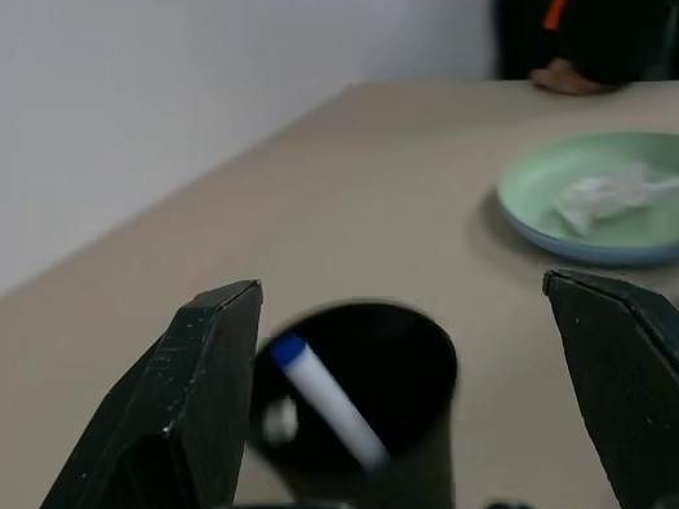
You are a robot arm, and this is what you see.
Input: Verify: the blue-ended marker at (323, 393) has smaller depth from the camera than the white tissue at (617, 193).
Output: Yes
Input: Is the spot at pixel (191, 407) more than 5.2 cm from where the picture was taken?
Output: Yes
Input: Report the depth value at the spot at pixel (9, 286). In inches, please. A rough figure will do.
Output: It's about 21 in away.
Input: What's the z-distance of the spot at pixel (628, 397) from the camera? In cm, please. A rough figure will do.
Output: Maybe 7 cm.
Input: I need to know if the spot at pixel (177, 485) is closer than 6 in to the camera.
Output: Yes
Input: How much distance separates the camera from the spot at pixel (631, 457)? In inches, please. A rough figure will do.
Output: About 3 in from the camera.
